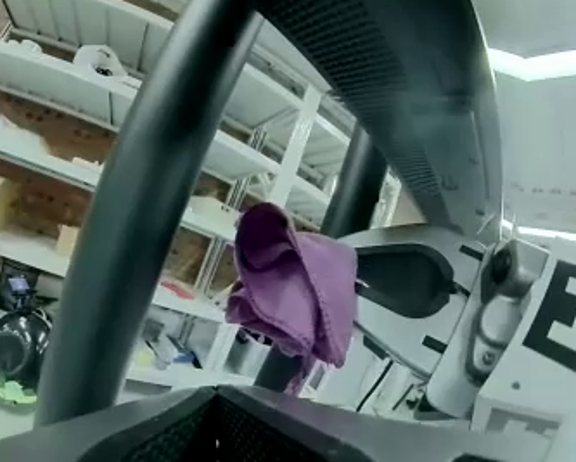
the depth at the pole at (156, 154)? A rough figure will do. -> It's roughly 11 cm from the lens.
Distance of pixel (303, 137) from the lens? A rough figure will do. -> It's 149 cm away.
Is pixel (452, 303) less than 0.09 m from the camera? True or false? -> False.
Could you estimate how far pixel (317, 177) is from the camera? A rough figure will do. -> 234 cm, roughly.
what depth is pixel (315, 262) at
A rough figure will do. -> About 15 cm.
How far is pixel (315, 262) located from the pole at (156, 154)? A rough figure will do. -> The distance is about 10 cm.
